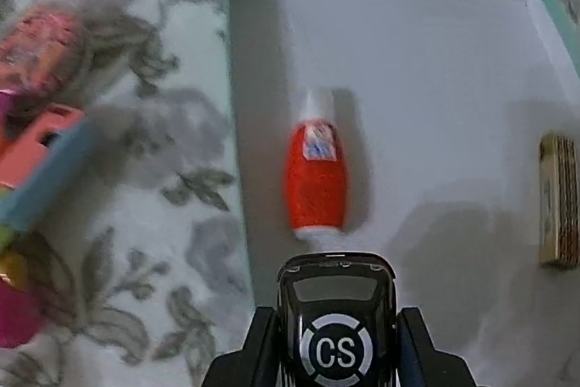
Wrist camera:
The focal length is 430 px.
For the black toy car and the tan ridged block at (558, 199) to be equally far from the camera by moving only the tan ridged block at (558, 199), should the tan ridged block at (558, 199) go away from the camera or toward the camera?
Toward the camera.
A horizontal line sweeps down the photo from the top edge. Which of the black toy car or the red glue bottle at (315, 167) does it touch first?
The red glue bottle.
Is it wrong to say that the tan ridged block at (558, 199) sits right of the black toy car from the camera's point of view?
No.
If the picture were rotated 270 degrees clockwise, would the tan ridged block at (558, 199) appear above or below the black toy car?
Above.
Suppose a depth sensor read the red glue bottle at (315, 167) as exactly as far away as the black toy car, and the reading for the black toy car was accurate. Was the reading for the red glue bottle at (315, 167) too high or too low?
Too low.
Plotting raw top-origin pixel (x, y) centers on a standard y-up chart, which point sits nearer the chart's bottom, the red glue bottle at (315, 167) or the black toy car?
The red glue bottle.
